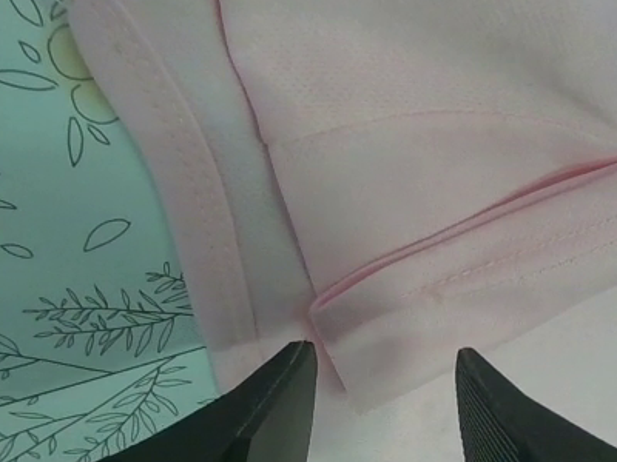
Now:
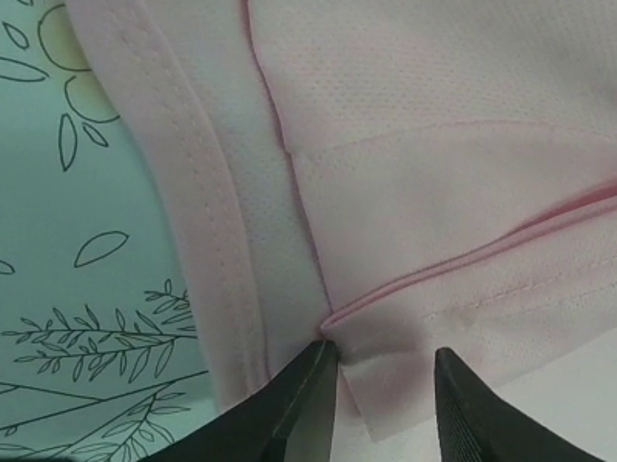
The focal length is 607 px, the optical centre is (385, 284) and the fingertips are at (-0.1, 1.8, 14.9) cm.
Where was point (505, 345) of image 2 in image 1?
[476, 319]
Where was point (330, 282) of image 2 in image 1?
[311, 264]
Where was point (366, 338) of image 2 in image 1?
[348, 318]
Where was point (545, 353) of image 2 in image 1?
[515, 326]
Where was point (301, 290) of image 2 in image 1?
[284, 272]
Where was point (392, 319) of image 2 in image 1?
[371, 298]
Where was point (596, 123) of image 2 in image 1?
[545, 111]
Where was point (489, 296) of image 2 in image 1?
[456, 273]
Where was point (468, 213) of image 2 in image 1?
[435, 196]
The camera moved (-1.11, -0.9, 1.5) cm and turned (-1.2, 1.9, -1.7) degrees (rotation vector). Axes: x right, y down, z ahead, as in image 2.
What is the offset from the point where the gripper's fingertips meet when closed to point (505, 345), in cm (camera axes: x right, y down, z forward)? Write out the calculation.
Same point in image 1: (476, 319)
Lens distortion: small
Without the rotation = (476, 319) rotated by (1.2, -1.9, 1.7) degrees = (455, 309)
Disparity in x = 455 − 505 = -50 px
Pixels from centre = 455 − 385 = 70 px
Depth = (focal length × move right − pixels from centre × move ahead) ÷ disparity = (607 × (-1.11) − 70 × 1.5) ÷ (-50) = (-673.77 − 105) ÷ (-50) = -778.77 ÷ (-50) = 15.6 cm
Right of the camera = (x − centre x) × depth ÷ focal length = (505 − 385) × 15.6 ÷ 607 = 3.1 cm
Down from the camera = (y − centre y) × depth ÷ focal length = (345 − 284) × 15.6 ÷ 607 = 1.6 cm
From the fingertips = (right, down, depth) − fingertips = (3.1, 1.6, 15.6) − (-0.1, 1.8, 14.9) = (3.2, -0.2, 0.7) cm
Is that point where the fingertips would close? maybe
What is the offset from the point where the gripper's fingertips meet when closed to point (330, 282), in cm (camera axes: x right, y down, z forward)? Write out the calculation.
Same point in image 1: (311, 264)
Lens distortion: small
Without the rotation = (311, 264) rotated by (1.2, -1.9, 1.7) degrees = (291, 249)
Disparity in x = 291 − 330 = -39 px
Pixels from centre = 291 − 385 = -94 px
Depth = (focal length × move right − pixels from centre × move ahead) ÷ disparity = (607 × (-1.11) − (-94) × 1.5) ÷ (-39) = (-673.77 − (-141)) ÷ (-39) = -532.77 ÷ (-39) = 13.7 cm
Right of the camera = (x − centre x) × depth ÷ focal length = (330 − 385) × 13.7 ÷ 607 = -1.2 cm
Down from the camera = (y − centre y) × depth ÷ focal length = (282 − 284) × 13.7 ÷ 607 = 0.0 cm
From the fingertips = (right, down, depth) − fingertips = (-1.2, 0.0, 13.7) − (-0.1, 1.8, 14.9) = (-1.1, -1.8, -1.2) cm
Is that point where the fingertips would close? no
